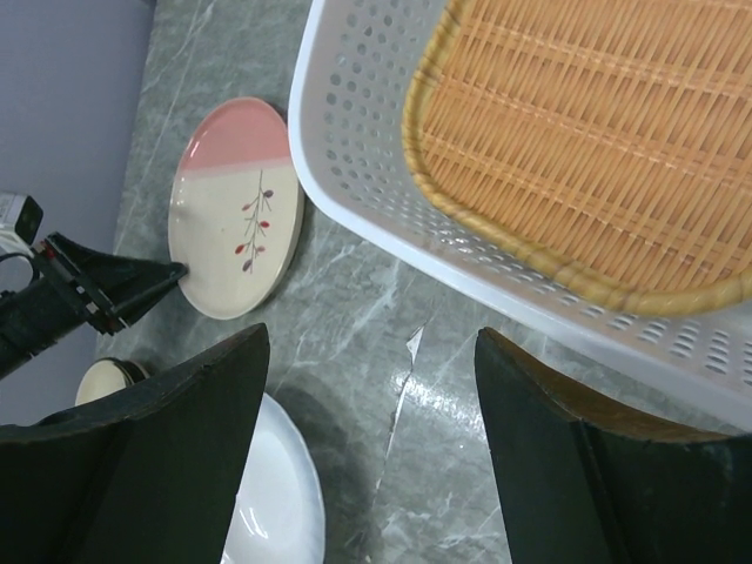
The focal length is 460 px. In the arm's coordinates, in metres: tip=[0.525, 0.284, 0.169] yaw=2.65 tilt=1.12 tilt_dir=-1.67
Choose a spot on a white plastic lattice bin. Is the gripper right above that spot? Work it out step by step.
White plastic lattice bin: at (361, 49)
Spot straight below the gripper: (537, 333)
Error right in the picture ~ -0.080 m
Error up in the picture ~ 0.174 m
Picture right, in the arm's axes = (cos(yaw), sin(yaw)) = (cos(2.65), sin(2.65)) = (-0.882, 0.472)
Picture up, in the arm's axes = (-sin(yaw), cos(yaw)) = (-0.472, -0.882)
Move = error right * picture right + error up * picture up = -0.080 * (-0.882, 0.472) + 0.174 * (-0.472, -0.882) = (-0.012, -0.191) m
New position = tip + move = (0.525, 0.284) + (-0.012, -0.191) = (0.513, 0.093) m
Length of the move = sqrt((-0.012)**2 + (-0.191)**2) = 0.191 m
Lined up (within 0.02 m)? 0.191 >= 0.02, so no
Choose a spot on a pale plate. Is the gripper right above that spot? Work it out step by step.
Pale plate: at (236, 202)
Spot straight below the gripper: (537, 333)
Error right in the picture ~ -0.278 m
Error up in the picture ~ 0.121 m
Picture right, in the arm's axes = (cos(yaw), sin(yaw)) = (cos(2.65), sin(2.65)) = (-0.882, 0.472)
Picture up, in the arm's axes = (-sin(yaw), cos(yaw)) = (-0.472, -0.882)
Move = error right * picture right + error up * picture up = -0.278 * (-0.882, 0.472) + 0.121 * (-0.472, -0.882) = (0.188, -0.238) m
New position = tip + move = (0.525, 0.284) + (0.188, -0.238) = (0.713, 0.046) m
Length of the move = sqrt(0.188**2 + (-0.238)**2) = 0.303 m
Lined up (within 0.02 m)? 0.303 >= 0.02, so no
